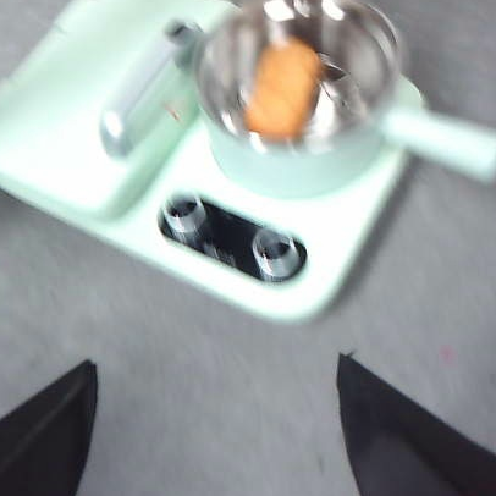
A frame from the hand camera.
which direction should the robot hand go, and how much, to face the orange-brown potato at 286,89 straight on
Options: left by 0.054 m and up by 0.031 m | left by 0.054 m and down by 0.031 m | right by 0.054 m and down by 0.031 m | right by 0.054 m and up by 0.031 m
right by 0.054 m and up by 0.031 m
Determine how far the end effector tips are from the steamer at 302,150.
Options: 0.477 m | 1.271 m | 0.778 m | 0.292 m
0.292 m
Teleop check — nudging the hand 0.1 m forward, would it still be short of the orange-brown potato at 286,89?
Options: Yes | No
Yes
